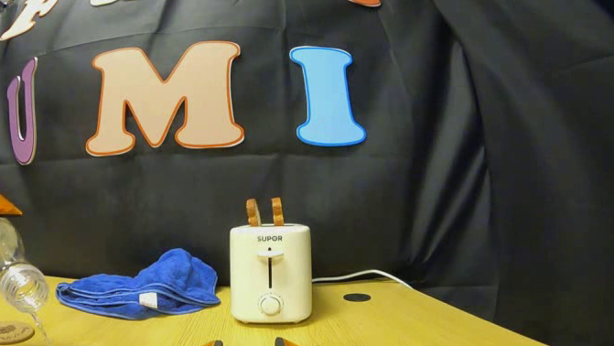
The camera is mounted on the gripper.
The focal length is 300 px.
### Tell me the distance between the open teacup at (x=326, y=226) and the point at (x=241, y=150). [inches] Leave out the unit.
no open teacup visible

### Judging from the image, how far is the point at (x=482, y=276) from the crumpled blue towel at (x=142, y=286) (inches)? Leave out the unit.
32.6

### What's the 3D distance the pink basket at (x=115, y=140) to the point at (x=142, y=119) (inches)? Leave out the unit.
no pink basket visible

